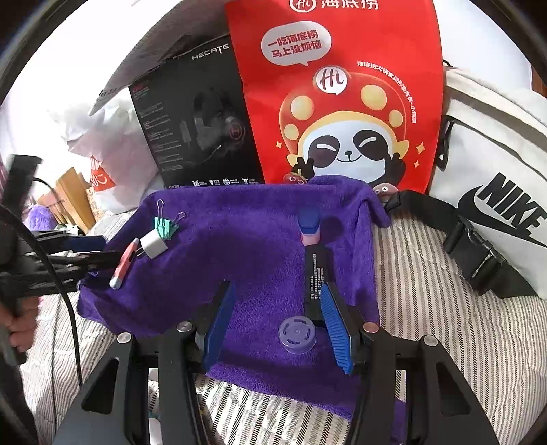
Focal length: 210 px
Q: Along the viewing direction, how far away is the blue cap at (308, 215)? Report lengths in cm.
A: 20.0 centimeters.
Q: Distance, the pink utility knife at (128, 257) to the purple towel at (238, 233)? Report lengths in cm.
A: 16.7 centimeters.
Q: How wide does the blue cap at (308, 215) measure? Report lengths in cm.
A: 2.1 centimeters.
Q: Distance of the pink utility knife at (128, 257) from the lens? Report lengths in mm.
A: 240 millimeters.
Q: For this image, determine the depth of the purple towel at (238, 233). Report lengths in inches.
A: 9.7 inches.
